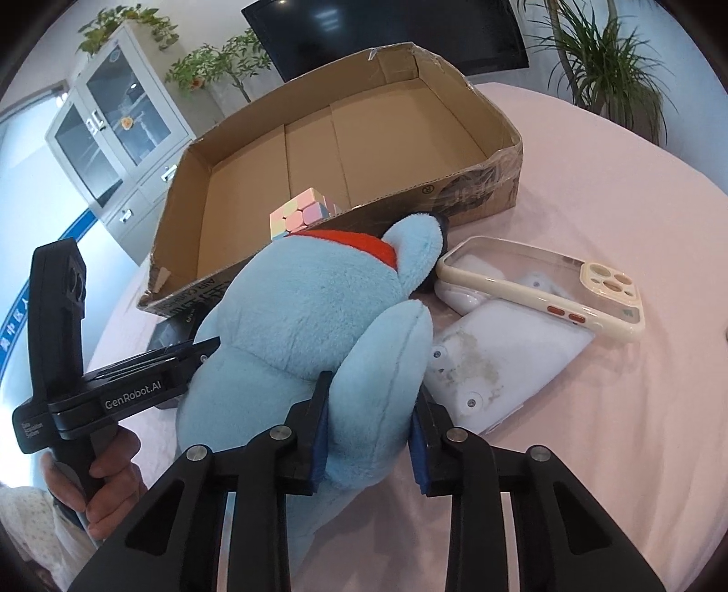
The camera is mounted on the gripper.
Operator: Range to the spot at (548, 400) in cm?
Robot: Roughly 12.4 cm
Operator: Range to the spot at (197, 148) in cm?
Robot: Roughly 37.5 cm
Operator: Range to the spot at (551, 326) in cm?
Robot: Roughly 12.1 cm
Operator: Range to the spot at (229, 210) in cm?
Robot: Roughly 35.0 cm
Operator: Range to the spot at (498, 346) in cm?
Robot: Roughly 12.9 cm
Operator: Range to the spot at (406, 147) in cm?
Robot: Roughly 29.2 cm
